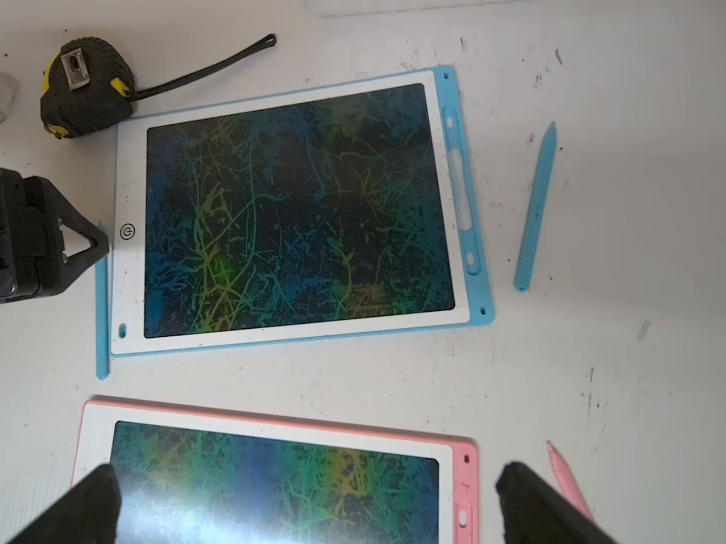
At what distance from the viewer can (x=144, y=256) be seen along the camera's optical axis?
27.8 centimetres

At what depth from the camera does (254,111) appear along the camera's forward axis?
304 millimetres

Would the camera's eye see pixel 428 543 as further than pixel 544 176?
No

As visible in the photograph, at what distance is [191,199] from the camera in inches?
11.34

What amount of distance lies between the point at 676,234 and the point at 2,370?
1.639 feet

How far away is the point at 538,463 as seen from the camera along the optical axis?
26.0 centimetres

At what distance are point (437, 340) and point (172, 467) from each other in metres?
0.203

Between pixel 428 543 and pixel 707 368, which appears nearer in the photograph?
pixel 428 543

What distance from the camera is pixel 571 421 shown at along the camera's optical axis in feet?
0.873

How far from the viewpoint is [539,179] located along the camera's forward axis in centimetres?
29.7

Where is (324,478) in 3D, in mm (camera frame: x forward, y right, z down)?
(253, -27, 128)

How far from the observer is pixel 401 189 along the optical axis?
0.293 metres

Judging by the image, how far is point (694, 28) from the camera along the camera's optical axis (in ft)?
1.062

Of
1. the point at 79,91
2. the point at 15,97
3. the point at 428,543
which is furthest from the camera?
the point at 15,97

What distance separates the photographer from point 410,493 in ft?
0.830

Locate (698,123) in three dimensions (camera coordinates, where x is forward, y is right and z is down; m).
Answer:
(0.309, 0.228, -0.096)

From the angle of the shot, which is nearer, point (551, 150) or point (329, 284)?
point (329, 284)

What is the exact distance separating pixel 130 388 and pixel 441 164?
0.917ft

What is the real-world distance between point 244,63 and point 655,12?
1.036ft

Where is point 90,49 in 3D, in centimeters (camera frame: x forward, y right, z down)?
(28.2, -22.4, -17.1)

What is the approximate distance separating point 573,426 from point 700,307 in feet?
0.356

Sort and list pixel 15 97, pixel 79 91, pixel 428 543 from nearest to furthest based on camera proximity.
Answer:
1. pixel 428 543
2. pixel 79 91
3. pixel 15 97

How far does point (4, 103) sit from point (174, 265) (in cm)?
22.8
